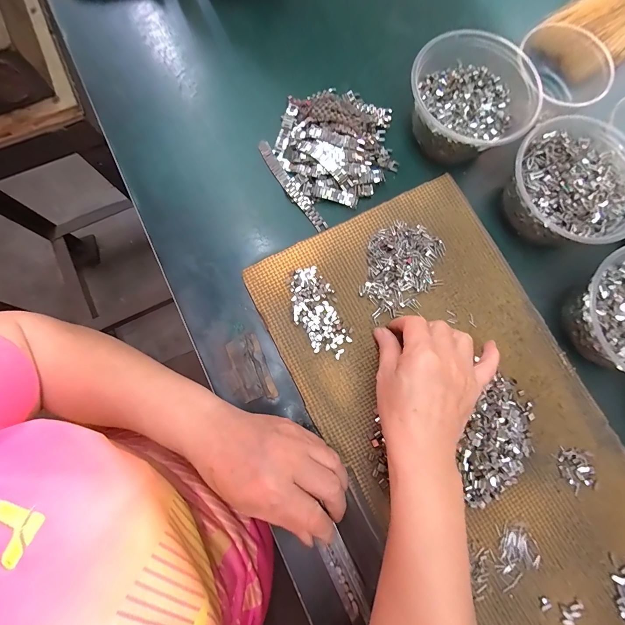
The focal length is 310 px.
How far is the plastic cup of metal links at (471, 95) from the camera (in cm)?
34.9
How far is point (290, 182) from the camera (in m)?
0.349
